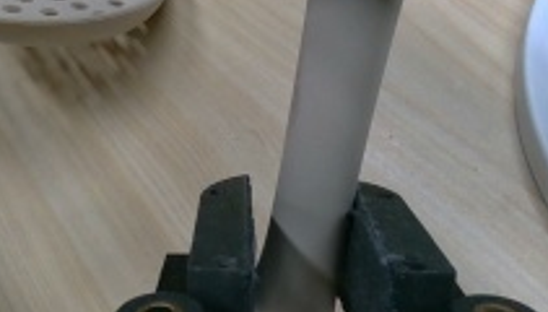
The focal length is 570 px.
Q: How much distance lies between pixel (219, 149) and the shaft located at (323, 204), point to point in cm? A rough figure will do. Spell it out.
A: Eleven centimetres
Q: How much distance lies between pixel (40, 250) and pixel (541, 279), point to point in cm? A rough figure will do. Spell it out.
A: Fifteen centimetres
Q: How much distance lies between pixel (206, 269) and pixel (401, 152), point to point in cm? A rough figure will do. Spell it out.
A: Twelve centimetres
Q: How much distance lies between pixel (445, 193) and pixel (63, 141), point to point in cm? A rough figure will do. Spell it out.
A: Fourteen centimetres
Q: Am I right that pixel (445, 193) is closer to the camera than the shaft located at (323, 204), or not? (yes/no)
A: No
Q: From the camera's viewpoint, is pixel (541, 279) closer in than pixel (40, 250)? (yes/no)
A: Yes
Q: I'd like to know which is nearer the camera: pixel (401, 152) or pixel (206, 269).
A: Pixel (206, 269)
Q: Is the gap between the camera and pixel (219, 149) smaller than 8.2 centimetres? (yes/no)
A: No
